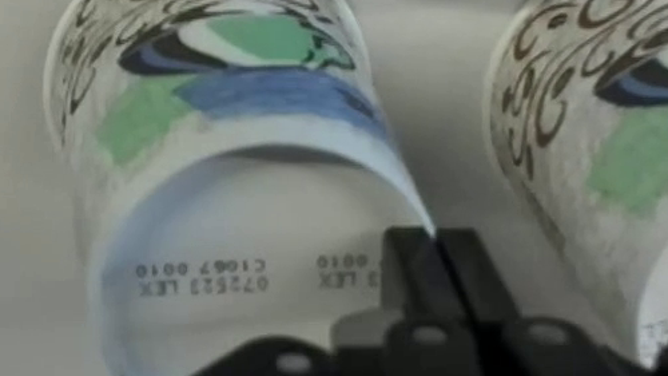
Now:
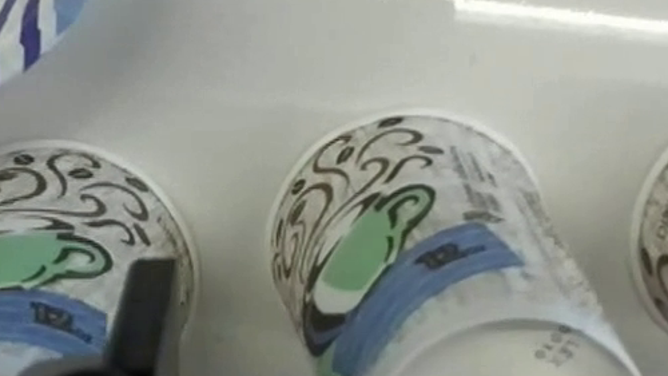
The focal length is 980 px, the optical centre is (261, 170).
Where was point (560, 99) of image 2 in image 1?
out of view
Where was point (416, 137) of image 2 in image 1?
out of view
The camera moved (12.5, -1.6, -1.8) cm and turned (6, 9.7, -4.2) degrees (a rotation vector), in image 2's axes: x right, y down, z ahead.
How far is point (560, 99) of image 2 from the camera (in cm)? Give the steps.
Match in image 1: out of view, so can't triangulate
Estimated depth ≈ 29.3 cm
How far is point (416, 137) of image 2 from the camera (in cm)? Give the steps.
Match in image 1: out of view, so can't triangulate
Estimated depth ≈ 27.5 cm
